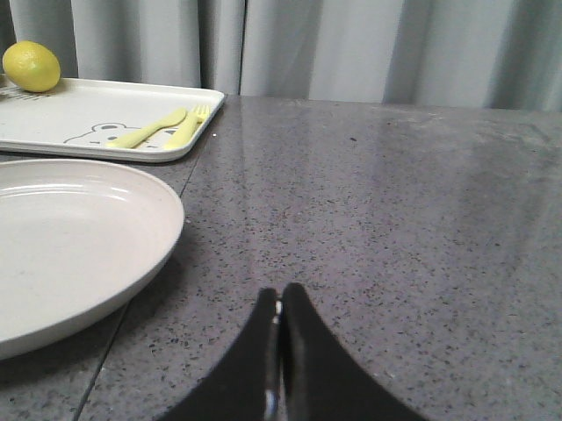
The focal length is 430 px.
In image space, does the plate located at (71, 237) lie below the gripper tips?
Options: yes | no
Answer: no
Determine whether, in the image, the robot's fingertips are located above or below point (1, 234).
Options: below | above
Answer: below
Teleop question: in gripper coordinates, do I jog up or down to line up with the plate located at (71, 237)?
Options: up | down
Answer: down
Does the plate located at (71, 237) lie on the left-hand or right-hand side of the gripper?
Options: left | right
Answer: left
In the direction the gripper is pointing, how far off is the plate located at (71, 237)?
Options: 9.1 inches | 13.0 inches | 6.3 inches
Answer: 6.3 inches
